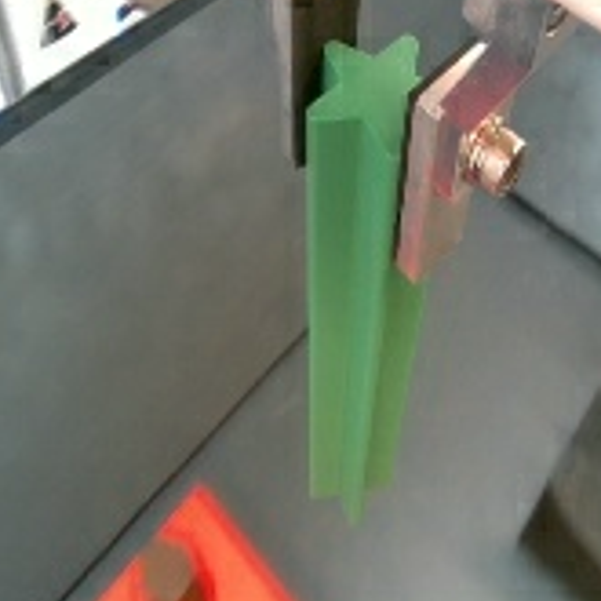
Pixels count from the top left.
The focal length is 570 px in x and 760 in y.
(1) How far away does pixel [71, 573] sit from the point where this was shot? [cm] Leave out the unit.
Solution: 39.7
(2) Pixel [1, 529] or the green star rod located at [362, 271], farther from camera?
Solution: pixel [1, 529]
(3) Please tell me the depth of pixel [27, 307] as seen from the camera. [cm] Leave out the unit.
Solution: 38.3
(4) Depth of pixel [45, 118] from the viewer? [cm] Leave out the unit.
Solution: 38.9
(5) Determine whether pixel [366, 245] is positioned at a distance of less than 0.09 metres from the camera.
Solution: no
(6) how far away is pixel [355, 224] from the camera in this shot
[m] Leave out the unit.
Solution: 0.148
